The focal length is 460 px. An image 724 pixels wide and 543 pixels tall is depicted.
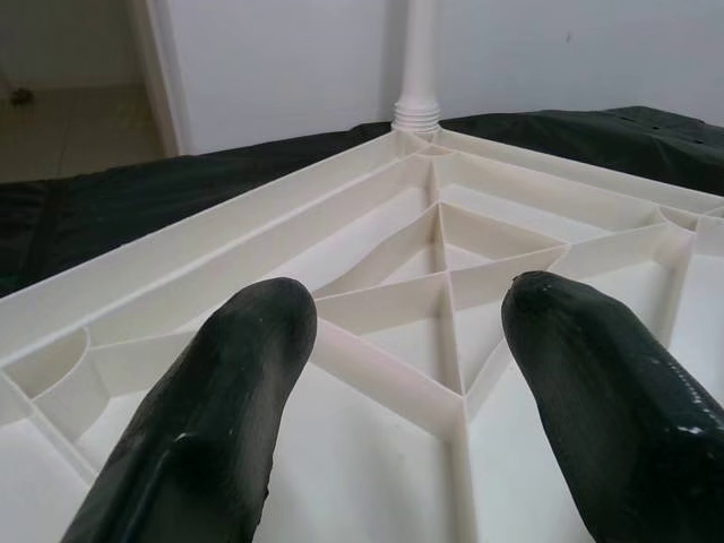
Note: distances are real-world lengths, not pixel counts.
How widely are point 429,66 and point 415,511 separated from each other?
381mm

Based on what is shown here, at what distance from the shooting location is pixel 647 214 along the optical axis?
314 mm

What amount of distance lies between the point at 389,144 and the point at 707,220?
0.871 ft

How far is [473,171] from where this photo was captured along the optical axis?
0.401 m

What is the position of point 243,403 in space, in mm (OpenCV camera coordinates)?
(-17, 18, 63)

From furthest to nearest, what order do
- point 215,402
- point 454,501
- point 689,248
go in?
point 689,248 > point 454,501 > point 215,402

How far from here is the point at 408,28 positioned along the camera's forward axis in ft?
1.396

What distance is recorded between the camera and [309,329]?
0.317 ft

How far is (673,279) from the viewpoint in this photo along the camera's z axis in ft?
0.912

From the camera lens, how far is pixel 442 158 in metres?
0.413

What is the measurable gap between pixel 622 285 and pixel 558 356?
0.232m

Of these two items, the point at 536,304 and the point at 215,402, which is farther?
the point at 536,304

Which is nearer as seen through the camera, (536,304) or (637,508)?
(637,508)

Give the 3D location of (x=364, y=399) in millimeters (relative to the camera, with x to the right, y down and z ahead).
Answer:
(-1, 57, 202)

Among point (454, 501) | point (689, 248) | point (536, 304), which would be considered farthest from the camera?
point (689, 248)

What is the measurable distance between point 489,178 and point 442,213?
92mm

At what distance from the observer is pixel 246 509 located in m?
0.067

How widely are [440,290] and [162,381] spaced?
183mm

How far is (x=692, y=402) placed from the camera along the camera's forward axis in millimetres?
59

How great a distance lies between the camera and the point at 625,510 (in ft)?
0.207

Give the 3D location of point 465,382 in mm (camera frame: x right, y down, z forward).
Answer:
(45, 50, 206)

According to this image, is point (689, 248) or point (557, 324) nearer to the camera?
point (557, 324)
